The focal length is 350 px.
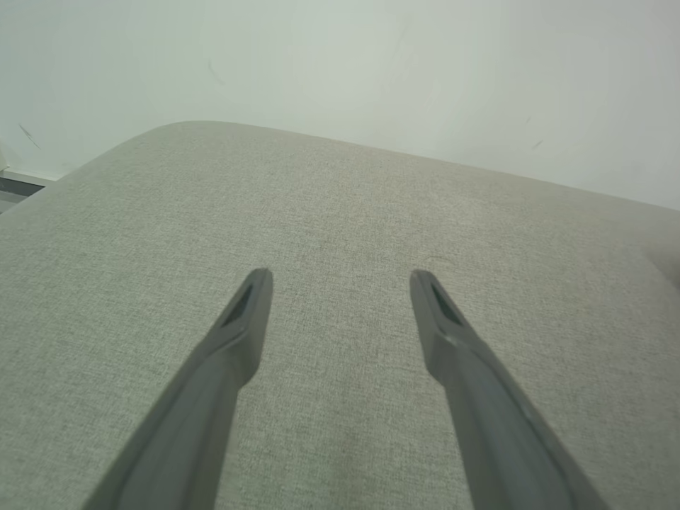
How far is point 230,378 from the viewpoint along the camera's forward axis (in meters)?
0.08

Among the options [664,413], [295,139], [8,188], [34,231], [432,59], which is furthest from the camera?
[8,188]

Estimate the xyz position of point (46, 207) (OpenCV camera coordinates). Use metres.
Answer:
(-0.247, -0.040, 0.274)

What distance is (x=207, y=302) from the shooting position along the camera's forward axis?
207 millimetres

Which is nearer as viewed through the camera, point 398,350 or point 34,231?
point 398,350

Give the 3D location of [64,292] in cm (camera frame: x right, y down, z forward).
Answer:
(-17.1, 2.3, 20.1)

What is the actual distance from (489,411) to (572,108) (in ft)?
2.19

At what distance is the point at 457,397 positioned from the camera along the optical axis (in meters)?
0.07

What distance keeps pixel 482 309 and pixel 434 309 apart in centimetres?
15.7

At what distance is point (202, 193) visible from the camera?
0.977ft

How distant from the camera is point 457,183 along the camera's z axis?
1.228 feet

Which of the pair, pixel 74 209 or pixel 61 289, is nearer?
pixel 61 289

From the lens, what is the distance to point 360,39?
55.0 centimetres

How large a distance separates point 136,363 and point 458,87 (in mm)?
599

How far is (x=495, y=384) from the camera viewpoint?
6.7 cm

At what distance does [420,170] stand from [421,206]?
0.09m

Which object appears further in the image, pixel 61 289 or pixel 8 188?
pixel 8 188

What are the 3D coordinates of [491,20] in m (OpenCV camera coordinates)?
(0.225, -0.348, 0.514)

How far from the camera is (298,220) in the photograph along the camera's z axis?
0.28m

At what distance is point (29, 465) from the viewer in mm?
130

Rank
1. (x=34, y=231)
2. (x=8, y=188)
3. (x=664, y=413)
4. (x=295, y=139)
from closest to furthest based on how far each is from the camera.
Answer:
(x=664, y=413) → (x=34, y=231) → (x=295, y=139) → (x=8, y=188)

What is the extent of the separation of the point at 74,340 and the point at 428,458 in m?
0.20

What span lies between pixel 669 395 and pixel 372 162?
31.6 cm
